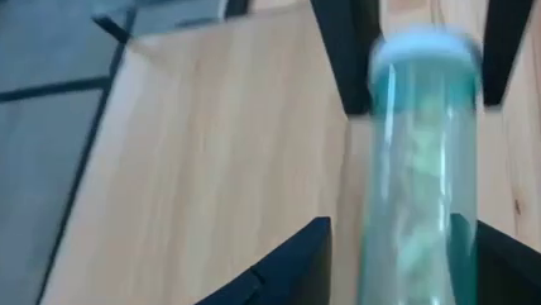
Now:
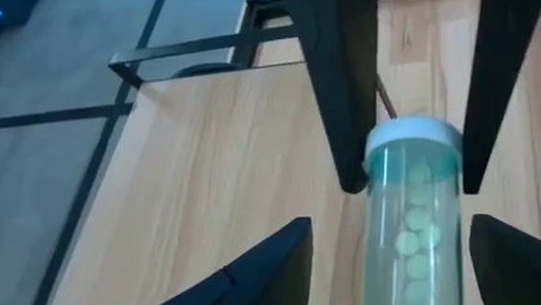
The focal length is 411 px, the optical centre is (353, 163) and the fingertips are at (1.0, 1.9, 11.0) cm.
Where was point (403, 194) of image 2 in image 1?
[412, 118]
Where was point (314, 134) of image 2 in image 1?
[310, 90]
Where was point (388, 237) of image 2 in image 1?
[393, 165]
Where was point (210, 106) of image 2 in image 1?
[202, 59]
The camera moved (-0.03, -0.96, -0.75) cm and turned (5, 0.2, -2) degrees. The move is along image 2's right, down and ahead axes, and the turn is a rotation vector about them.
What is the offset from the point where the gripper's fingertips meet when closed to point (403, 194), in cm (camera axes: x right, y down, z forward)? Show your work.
In image 1: (412, 118)
Lens distortion: small
With the camera's turn undone = (412, 118) rotated by (-5, -0.2, 2) degrees = (411, 156)
Shift in y = 156 - 194 = -38 px
Pixels from centre = 156 - 163 = -7 px
Depth = (focal length * move down - pixels from centre * move ahead) / shift = (411 * (-0.96) - (-7) * (-0.75)) / (-38) = (-394.56 - 5.25) / (-38) = -399.81 / (-38) = 10.5 cm
Right of the camera = (x - centre x) * depth / focal length = (403 - 353) * 10.5 / 411 = 1.3 cm
Down from the camera = (y - centre y) * depth / focal length = (194 - 163) * 10.5 / 411 = 0.8 cm
From the fingertips = (right, down, depth) - fingertips = (1.3, 0.8, 10.5) - (1.0, 1.9, 11.0) = (0.3, -1.1, -0.5) cm
Between the fingers? maybe
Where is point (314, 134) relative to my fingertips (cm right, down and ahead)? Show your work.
In image 1: (310, 90)
Lens distortion: small
With the camera's turn undone = (310, 90) rotated by (-5, -0.2, 2) degrees = (311, 125)
Shift in y = 125 - 134 = -9 px, too small to triangulate
Depth by eye: about 26.3 cm
Right of the camera = (x - centre x) * depth / focal length = (314 - 353) * 26.3 / 411 = -2.5 cm
Down from the camera = (y - centre y) * depth / focal length = (134 - 163) * 26.3 / 411 = -1.9 cm
From the fingertips = (right, down, depth) - fingertips = (-2.5, -1.9, 26.3) - (1.0, 1.9, 11.0) = (-3.5, -3.8, 15.3) cm
Between the fingers? no
